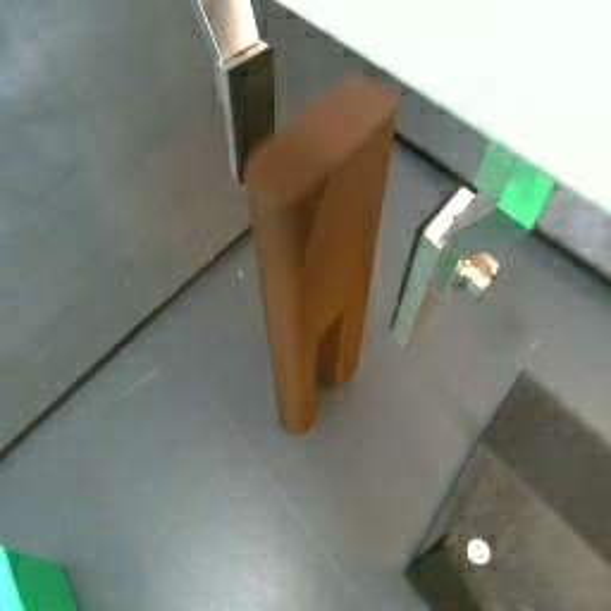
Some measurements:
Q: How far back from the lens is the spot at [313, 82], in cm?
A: Estimated at 33.2 centimeters.
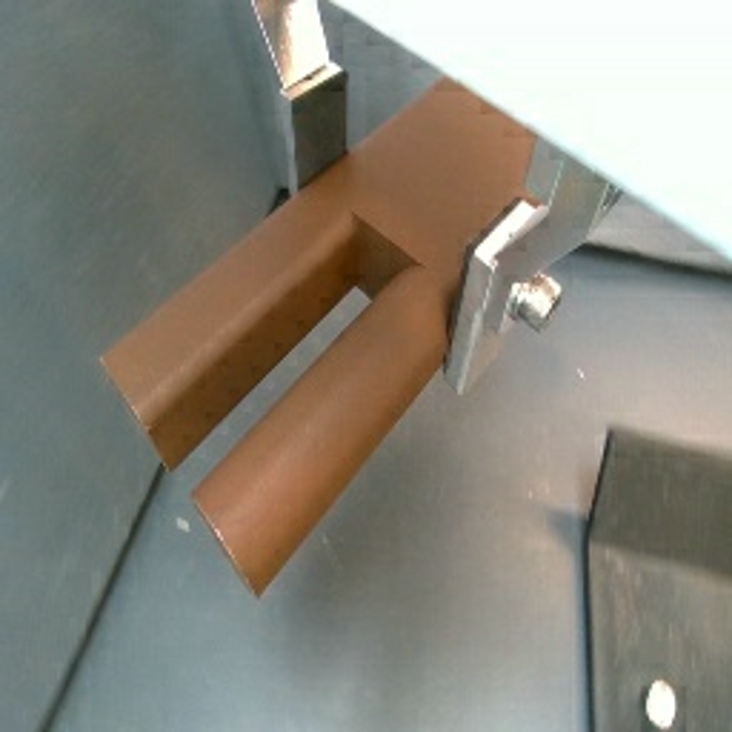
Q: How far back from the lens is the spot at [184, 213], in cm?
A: Estimated at 25.8 centimeters.
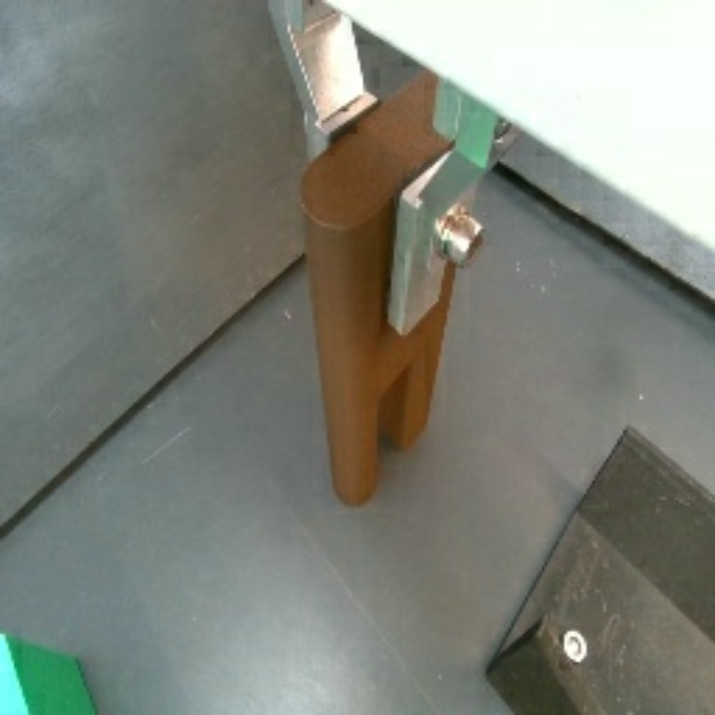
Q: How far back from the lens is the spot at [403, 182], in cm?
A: Estimated at 12.5 centimeters.
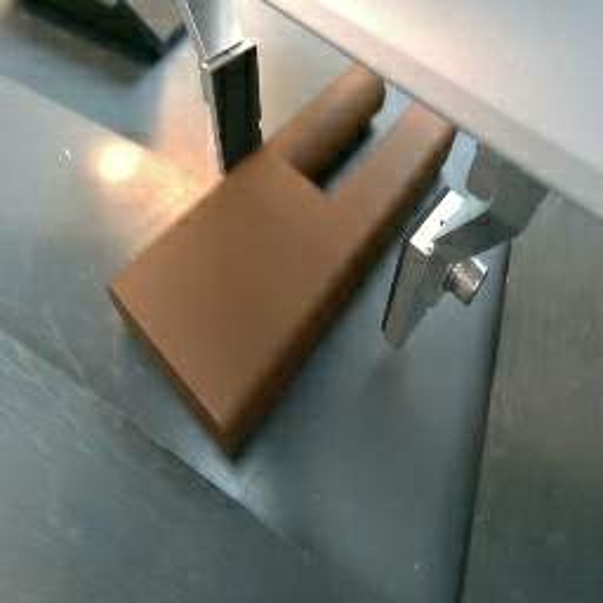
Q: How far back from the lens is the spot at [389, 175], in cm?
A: Estimated at 15.1 centimeters.
